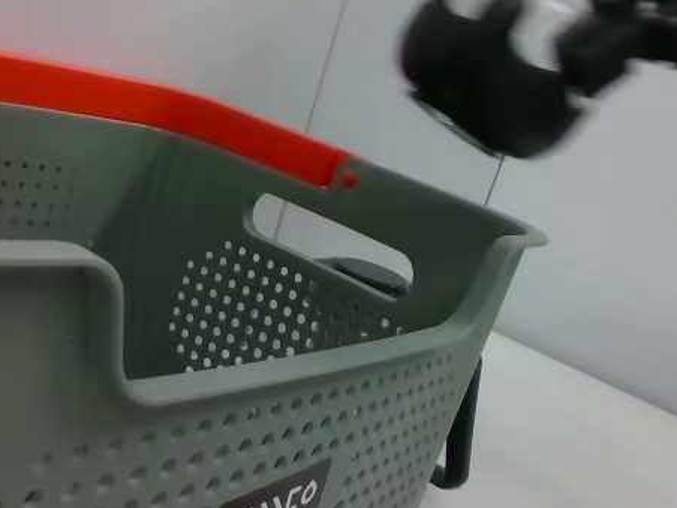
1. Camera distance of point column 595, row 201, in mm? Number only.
941
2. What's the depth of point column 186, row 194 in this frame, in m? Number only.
0.532
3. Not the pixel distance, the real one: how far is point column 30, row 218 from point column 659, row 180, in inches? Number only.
25.2
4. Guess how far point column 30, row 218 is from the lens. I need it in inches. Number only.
19.1
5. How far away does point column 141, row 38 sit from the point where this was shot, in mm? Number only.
522
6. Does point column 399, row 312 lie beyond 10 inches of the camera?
yes
